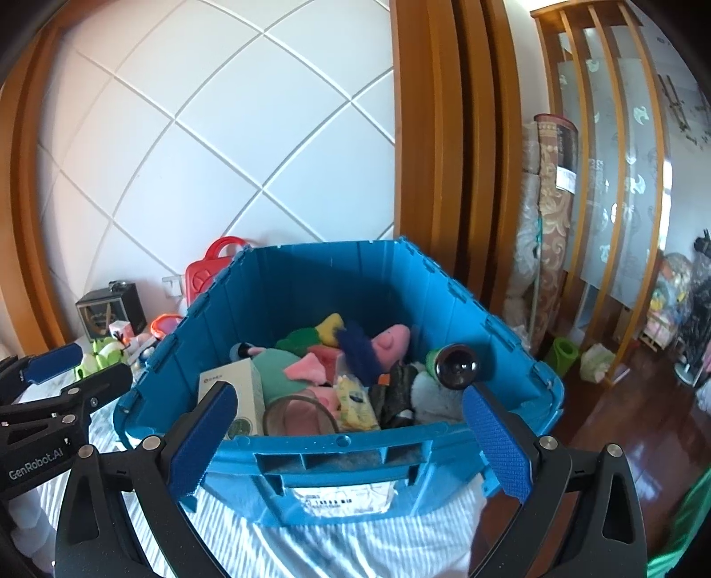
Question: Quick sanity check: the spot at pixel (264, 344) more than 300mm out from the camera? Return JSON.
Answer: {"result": true}

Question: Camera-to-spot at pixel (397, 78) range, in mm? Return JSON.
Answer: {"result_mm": 620}

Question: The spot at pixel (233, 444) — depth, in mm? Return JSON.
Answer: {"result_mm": 160}

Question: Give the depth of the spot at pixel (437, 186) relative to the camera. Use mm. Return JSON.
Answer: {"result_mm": 770}

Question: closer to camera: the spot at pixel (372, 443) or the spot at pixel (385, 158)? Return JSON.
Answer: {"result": "spot at pixel (372, 443)"}

